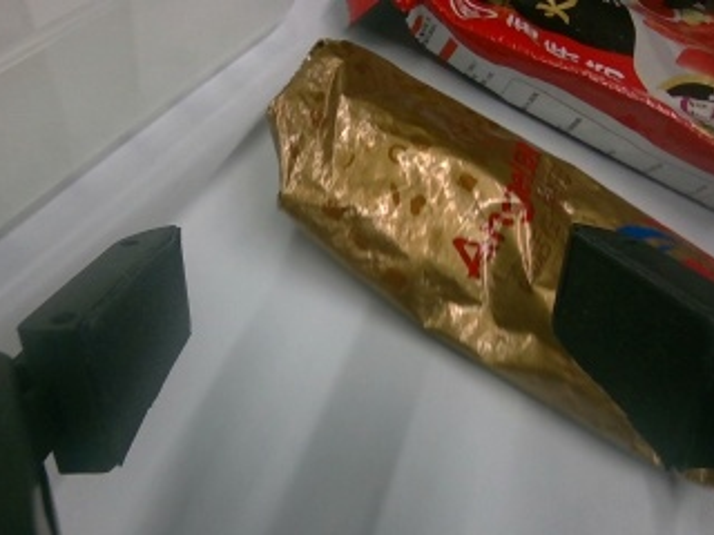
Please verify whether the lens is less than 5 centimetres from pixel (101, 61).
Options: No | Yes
No
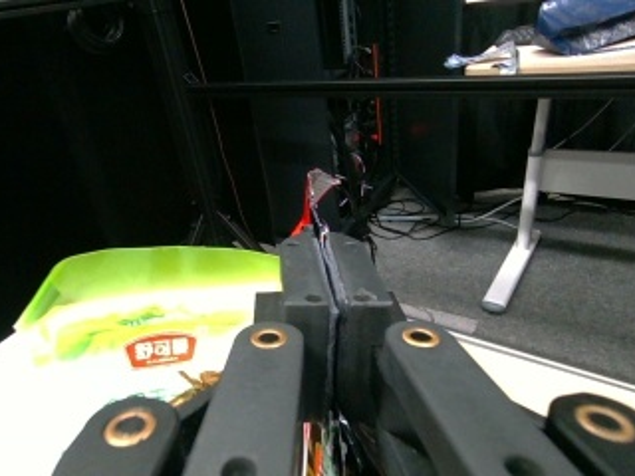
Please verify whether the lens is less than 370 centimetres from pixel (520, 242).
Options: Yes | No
Yes
